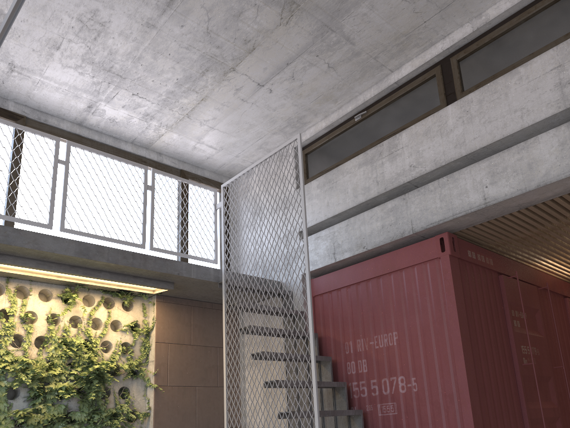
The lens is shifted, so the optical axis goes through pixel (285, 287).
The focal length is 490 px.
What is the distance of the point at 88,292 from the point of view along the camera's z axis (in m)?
5.51

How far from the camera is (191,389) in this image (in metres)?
5.89

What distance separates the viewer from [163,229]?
6404mm

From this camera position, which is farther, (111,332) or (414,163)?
(111,332)

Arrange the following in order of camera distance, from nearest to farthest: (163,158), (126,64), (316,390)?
(316,390) < (126,64) < (163,158)

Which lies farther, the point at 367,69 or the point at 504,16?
the point at 367,69

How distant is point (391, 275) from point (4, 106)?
4.61 m

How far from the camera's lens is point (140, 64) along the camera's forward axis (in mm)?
4996

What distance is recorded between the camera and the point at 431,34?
480 cm

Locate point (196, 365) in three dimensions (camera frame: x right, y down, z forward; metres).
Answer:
(-1.09, 0.96, 6.02)

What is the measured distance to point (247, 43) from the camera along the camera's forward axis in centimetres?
479

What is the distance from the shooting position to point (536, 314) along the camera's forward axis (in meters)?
5.68

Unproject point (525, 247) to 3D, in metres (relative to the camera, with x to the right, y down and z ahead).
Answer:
(2.64, -0.44, 5.36)

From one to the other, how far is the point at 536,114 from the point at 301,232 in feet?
9.49

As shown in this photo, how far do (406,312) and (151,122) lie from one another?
3.79 m

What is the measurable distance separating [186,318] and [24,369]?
1.88m

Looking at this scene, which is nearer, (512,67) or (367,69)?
(512,67)

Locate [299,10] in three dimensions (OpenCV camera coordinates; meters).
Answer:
(0.13, -2.52, 4.44)

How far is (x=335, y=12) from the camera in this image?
176 inches

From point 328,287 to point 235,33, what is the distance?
9.24 feet

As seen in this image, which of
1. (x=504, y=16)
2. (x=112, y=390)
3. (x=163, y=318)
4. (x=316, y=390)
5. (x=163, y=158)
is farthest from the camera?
(x=163, y=158)

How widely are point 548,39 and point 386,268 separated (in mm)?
2440

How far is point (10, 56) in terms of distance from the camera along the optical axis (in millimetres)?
4801
